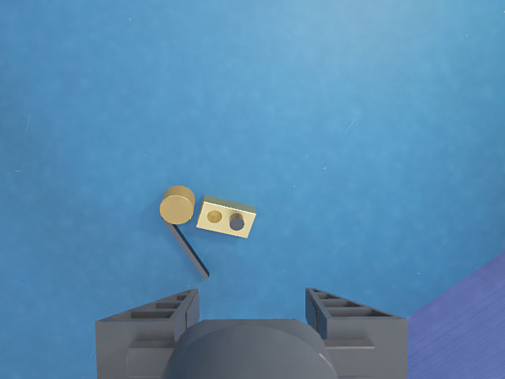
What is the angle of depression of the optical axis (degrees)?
65
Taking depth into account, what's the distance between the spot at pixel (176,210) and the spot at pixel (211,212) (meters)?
0.060
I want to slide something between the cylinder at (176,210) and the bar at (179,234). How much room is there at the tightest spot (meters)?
0.005
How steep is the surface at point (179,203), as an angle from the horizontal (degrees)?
0
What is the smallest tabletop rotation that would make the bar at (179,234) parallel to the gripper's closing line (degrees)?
66
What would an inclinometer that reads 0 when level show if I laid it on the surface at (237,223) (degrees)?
1
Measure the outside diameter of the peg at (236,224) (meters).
0.021
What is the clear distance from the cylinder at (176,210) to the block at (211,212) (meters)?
0.010
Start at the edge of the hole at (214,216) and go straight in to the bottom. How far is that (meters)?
0.021
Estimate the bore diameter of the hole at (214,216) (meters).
0.021
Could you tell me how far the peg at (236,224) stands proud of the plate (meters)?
0.013
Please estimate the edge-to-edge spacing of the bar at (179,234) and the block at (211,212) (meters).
0.032
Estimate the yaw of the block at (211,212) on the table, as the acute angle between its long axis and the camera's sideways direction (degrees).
18
